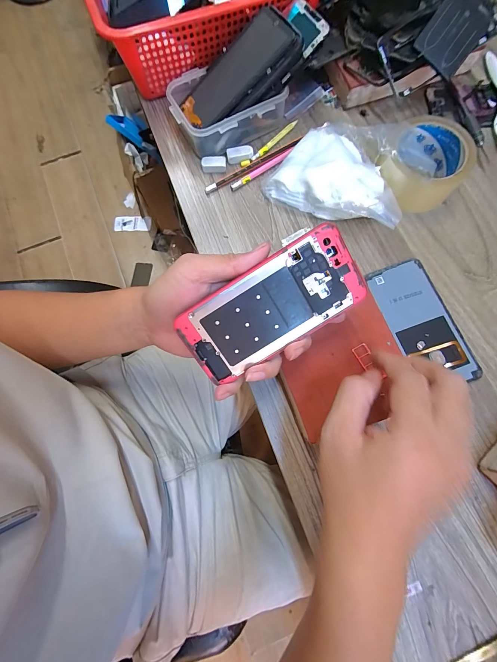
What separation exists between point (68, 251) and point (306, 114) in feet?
3.846

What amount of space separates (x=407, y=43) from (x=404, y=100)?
0.062m

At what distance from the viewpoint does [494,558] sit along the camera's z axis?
0.275 m

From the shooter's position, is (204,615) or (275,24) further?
(204,615)

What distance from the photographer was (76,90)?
54.58 inches

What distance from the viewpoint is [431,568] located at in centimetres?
27.5

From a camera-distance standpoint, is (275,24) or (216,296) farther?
(275,24)

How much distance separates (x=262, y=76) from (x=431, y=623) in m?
0.581

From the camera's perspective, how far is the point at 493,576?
0.273 metres

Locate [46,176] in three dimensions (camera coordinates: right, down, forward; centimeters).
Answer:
(-92.7, -70.8, 134.8)

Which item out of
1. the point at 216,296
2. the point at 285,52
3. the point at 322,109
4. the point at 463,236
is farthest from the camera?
the point at 322,109

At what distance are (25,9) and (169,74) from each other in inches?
84.49

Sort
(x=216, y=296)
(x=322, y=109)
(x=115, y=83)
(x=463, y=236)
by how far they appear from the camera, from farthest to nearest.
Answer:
1. (x=115, y=83)
2. (x=322, y=109)
3. (x=463, y=236)
4. (x=216, y=296)

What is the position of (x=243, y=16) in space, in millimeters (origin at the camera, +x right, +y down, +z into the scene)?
(-7, -381, 356)

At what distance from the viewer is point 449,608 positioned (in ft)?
0.872

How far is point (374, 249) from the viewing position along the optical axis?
0.360 metres

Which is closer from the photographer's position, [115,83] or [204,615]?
[204,615]

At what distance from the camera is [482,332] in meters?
0.331

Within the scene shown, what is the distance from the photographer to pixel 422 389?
0.647ft

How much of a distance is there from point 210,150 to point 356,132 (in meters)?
0.182

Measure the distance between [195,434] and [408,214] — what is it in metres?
0.418

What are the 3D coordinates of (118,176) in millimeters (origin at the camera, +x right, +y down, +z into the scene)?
(-562, -668, 1269)

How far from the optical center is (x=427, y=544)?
0.279 metres
